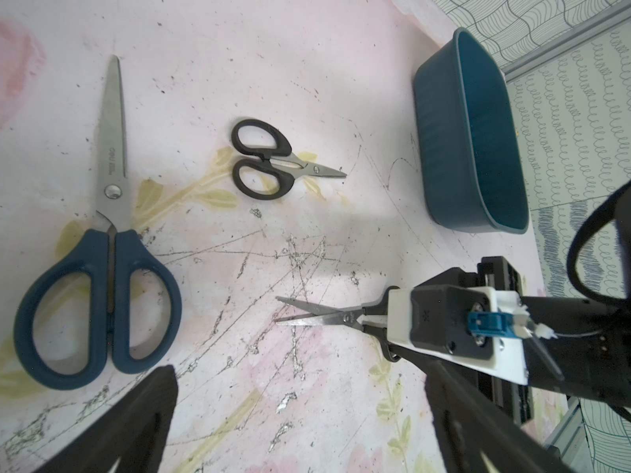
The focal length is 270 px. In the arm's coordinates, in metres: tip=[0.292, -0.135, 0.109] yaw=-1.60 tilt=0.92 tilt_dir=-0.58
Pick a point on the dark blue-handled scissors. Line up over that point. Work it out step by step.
Dark blue-handled scissors: pixel (89, 258)
Going straight down, the gripper lands at: (219, 350)
Error right in the image: about -0.073 m
Error up in the image: about 0.046 m
Image right, in the arm's axes = (cos(yaw), sin(yaw)) = (cos(-1.60), sin(-1.60)) = (-0.029, -1.000)
Image up, in the arm's axes = (-sin(yaw), cos(yaw)) = (1.000, -0.029)
Move = error right * image right + error up * image up = -0.073 * (-0.029, -1.000) + 0.046 * (1.000, -0.029) = (0.048, 0.072) m
Target = tip + move = (0.292, -0.135) + (0.048, 0.072) = (0.340, -0.063) m
Distance to move = sqrt(0.048^2 + 0.072^2) = 0.087 m
Lined up before moving (within 0.02 m)? 0.087 >= 0.02, so no
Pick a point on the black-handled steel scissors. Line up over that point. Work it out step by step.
Black-handled steel scissors: pixel (286, 174)
Going straight down, the gripper lands at: (219, 350)
Error right in the image: about 0.041 m
Error up in the image: about 0.121 m
Image right, in the arm's axes = (cos(yaw), sin(yaw)) = (cos(-1.60), sin(-1.60)) = (-0.029, -1.000)
Image up, in the arm's axes = (-sin(yaw), cos(yaw)) = (1.000, -0.029)
Move = error right * image right + error up * image up = 0.041 * (-0.029, -1.000) + 0.121 * (1.000, -0.029) = (0.120, -0.045) m
Target = tip + move = (0.292, -0.135) + (0.120, -0.045) = (0.412, -0.180) m
Distance to move = sqrt(0.120^2 + (-0.045)^2) = 0.128 m
Lined up before moving (within 0.02 m)? 0.128 >= 0.02, so no
